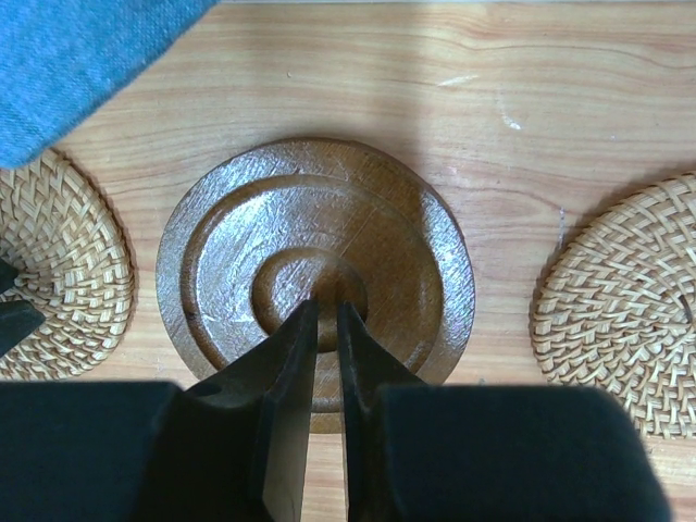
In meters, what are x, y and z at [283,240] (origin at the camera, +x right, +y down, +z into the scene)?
(-0.021, -0.006, 0.142)

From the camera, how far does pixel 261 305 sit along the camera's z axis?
0.152 meters

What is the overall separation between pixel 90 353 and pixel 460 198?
157 mm

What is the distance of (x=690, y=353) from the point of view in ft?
0.466

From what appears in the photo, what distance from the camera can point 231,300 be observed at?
5.93 inches

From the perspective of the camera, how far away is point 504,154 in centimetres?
13.1

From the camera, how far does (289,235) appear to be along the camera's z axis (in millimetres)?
141

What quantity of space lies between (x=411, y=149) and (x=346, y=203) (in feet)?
0.088

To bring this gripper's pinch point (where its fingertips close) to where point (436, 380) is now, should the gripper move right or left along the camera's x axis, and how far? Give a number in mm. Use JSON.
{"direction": "right", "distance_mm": 39}

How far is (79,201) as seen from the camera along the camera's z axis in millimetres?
148

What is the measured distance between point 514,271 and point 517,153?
39mm

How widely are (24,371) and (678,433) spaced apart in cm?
25.8

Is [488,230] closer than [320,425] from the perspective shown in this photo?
Yes

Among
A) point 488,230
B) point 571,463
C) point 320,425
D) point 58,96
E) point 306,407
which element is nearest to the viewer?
point 571,463

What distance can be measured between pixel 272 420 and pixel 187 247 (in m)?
0.096

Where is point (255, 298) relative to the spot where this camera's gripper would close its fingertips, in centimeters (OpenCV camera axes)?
(-2.6, -0.5, 0.2)

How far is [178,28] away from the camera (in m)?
0.056

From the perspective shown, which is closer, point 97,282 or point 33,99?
point 33,99

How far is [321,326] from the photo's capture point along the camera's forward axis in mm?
153

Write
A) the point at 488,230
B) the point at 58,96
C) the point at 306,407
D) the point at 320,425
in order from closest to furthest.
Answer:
the point at 58,96
the point at 306,407
the point at 488,230
the point at 320,425

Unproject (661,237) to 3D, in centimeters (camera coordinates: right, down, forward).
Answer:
(9.8, -0.6, 12.9)

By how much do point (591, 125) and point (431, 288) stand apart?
0.069m

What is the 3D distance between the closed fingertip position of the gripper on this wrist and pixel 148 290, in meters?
0.070

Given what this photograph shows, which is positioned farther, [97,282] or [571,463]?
[97,282]

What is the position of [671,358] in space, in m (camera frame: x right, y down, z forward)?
(0.111, 0.034, 0.142)

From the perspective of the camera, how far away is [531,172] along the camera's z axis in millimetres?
132

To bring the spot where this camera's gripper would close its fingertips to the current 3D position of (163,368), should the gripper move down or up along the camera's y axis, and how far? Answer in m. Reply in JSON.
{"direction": "down", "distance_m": 0.026}
